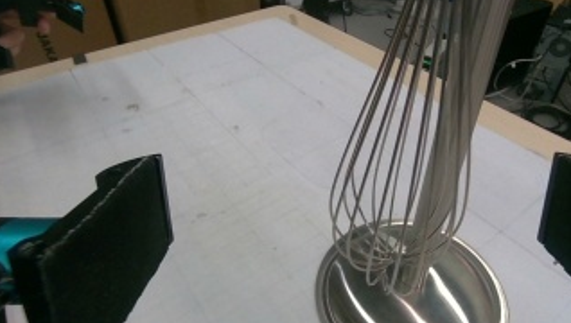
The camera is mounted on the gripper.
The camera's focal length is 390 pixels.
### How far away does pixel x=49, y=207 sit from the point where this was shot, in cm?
From the viewpoint of this photo, pixel x=49, y=207 is 40.3 centimetres away.

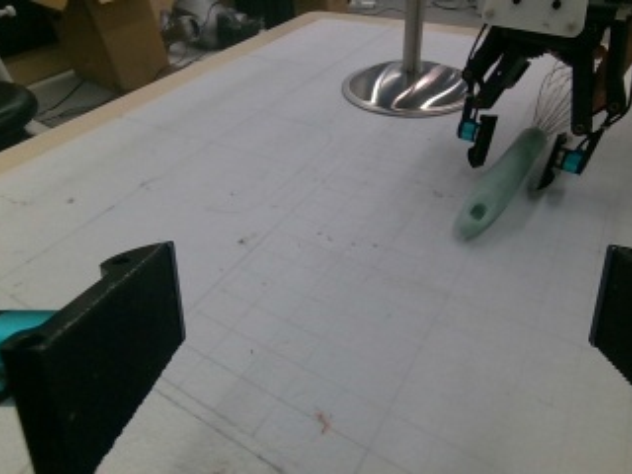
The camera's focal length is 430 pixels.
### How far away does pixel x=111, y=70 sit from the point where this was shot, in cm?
From the viewpoint of this photo, pixel x=111, y=70 is 205.4 centimetres away.

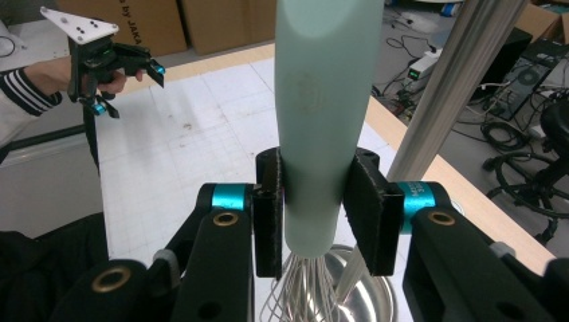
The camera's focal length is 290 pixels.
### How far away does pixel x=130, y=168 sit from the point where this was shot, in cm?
From the viewpoint of this photo, pixel x=130, y=168 is 51.7 centimetres away.

